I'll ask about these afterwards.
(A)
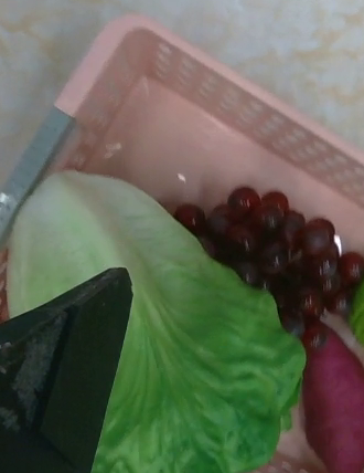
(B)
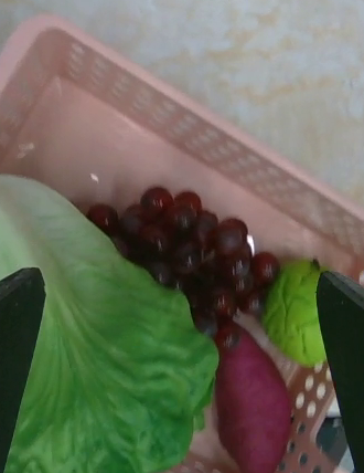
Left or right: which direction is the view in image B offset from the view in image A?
Right.

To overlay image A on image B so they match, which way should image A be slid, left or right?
Left.

